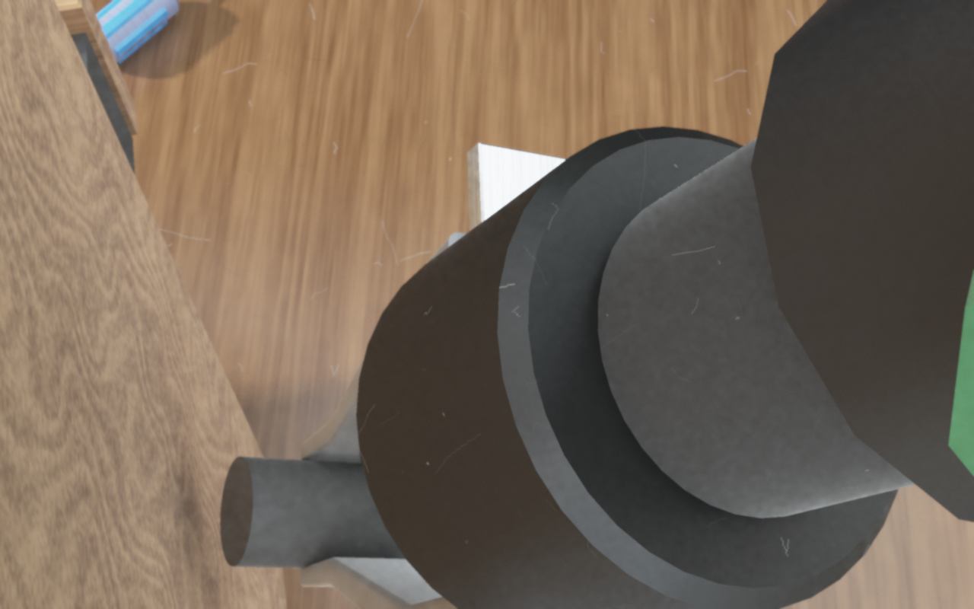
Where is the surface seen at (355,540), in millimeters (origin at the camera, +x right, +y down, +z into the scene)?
(-32, 57, 327)

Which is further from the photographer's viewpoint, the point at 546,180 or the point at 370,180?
the point at 370,180

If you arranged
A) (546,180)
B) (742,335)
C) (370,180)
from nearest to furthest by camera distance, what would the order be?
1. (742,335)
2. (546,180)
3. (370,180)

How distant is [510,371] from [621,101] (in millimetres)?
420

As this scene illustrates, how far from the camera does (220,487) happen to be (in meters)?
0.39

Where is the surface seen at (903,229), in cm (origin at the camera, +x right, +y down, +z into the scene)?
(4.0, -0.7, 12.8)

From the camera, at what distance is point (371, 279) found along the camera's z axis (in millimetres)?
554

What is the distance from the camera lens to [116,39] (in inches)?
23.47

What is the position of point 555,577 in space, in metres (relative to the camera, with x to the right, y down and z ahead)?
(0.010, 0.041, 0.203)

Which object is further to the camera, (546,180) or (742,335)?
(546,180)

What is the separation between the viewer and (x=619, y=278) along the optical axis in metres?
0.19

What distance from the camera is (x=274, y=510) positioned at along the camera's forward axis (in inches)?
12.49

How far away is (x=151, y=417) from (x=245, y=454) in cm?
14.6

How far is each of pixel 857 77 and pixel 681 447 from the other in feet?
0.21

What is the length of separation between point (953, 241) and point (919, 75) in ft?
0.05

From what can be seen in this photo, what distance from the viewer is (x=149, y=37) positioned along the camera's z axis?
613 millimetres

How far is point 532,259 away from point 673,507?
41mm

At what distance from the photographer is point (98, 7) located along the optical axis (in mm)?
627

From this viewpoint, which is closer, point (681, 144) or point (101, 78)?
point (681, 144)

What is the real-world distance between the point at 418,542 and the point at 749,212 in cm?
9.1

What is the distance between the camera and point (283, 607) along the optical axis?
480mm

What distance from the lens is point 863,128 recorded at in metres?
0.13

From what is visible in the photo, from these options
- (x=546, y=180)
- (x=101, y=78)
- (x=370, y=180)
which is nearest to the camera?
(x=546, y=180)
